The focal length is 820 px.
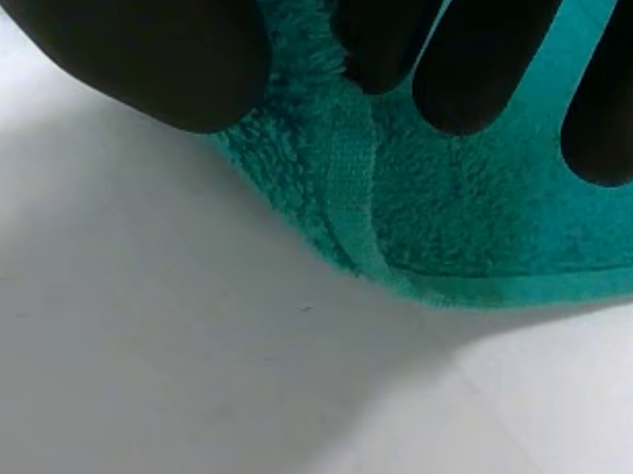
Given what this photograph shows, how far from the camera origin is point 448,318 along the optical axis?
170 millimetres

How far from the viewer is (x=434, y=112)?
0.127m

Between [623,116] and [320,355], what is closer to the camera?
[623,116]

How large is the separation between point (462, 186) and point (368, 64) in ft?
0.218

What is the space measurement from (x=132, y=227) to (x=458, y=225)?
73 mm

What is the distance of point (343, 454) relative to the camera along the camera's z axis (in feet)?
0.494

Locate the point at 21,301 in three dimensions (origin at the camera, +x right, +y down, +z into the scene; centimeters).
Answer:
(-4.9, 1.1, 13.9)

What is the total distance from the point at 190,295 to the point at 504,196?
8.4cm

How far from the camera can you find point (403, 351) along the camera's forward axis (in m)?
0.163

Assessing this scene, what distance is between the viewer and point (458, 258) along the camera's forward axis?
0.178 meters

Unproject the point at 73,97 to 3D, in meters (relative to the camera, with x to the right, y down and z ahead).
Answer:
(-0.046, -0.027, 0.155)

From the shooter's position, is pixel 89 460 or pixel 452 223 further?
pixel 452 223

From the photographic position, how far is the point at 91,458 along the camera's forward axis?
0.444 ft

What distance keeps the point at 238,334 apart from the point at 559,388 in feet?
0.239

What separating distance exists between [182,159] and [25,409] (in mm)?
53

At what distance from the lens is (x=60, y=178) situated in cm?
14.9

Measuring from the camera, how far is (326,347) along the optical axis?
0.157m

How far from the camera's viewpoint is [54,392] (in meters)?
0.137

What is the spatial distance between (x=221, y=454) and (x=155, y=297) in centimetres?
2.9

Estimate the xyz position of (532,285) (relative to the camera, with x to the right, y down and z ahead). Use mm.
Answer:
(49, 11, 185)
